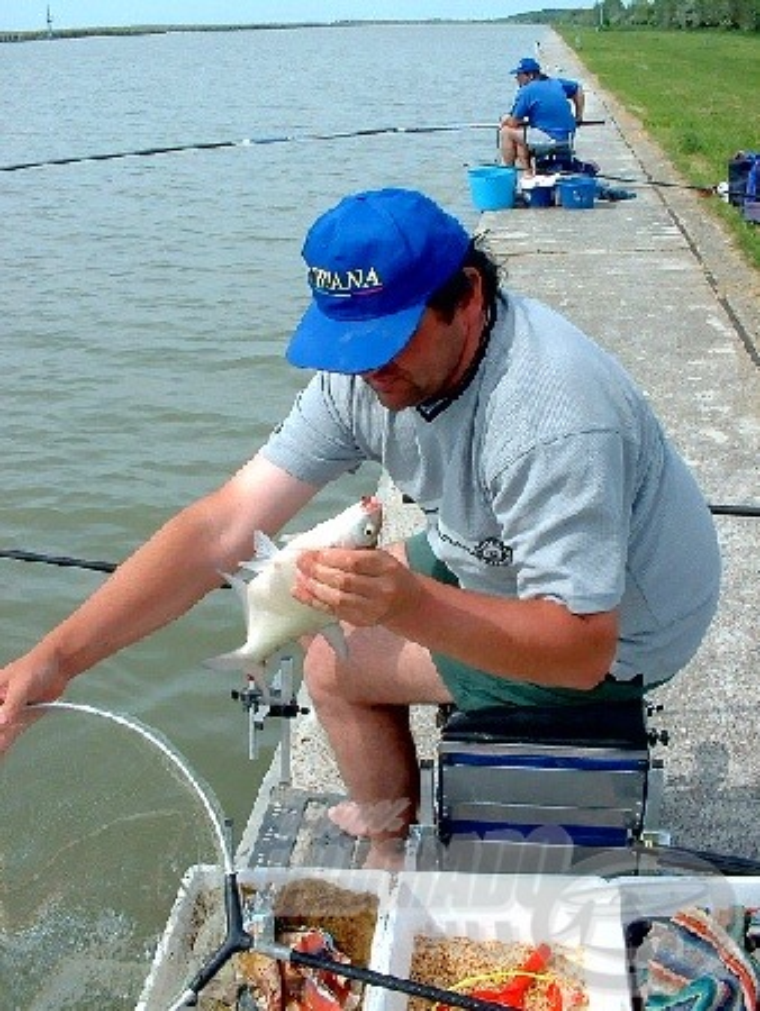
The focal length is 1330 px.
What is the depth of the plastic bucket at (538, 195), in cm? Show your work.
Edge pixels: (521, 195), (554, 195)
Actual size ≈ 38.4 cm
Apparent size = 554 − 521 = 33 px
Depth = focal length × actual size / apparent size = 1330 × 38.4 / 33 = 1547.6 cm
